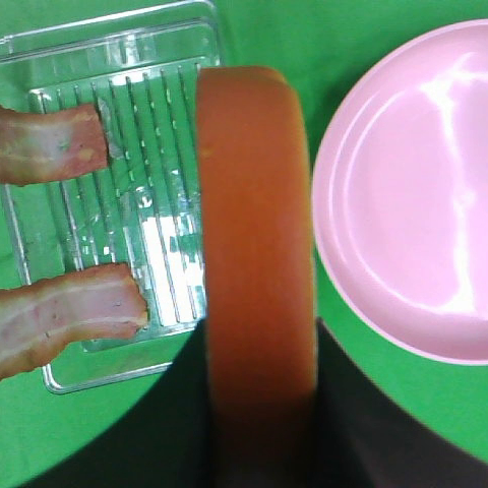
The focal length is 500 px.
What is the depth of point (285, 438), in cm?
7.9
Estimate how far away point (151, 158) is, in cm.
32.4
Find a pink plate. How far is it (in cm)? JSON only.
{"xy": [448, 178], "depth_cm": 33.0}
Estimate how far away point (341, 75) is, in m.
0.324
